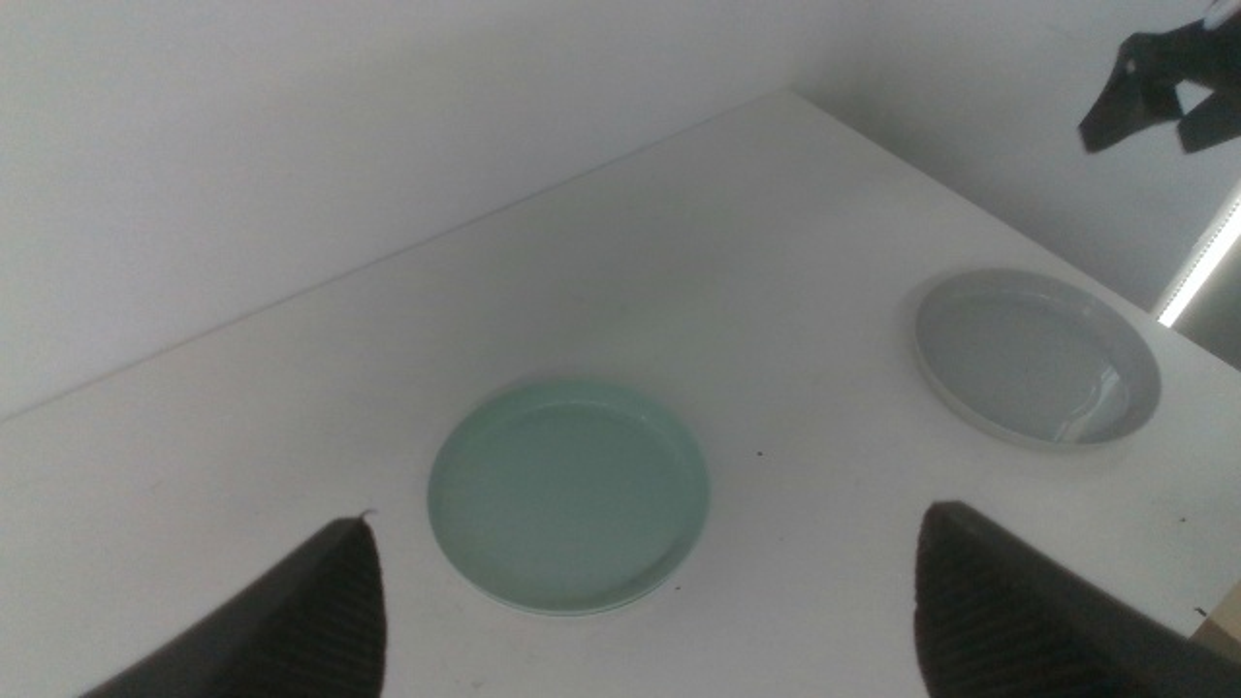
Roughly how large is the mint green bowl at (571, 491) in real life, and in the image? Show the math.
Real size ≈ 18.5 cm
Edges: (429, 497), (708, 497)
Size in pixels = 708 - 429 = 279 px
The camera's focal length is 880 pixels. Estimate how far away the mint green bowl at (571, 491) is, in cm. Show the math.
Distance from the camera = focal length × real size / size in pixels = 880 × 18.5 / 279 = 58.4 cm
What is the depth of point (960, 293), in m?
0.736
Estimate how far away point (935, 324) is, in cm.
71.5
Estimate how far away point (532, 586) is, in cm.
54.4
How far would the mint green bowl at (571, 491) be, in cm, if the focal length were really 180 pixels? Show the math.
Distance from the camera = focal length × real size / size in pixels = 180 × 18.5 / 279 = 11.9 cm
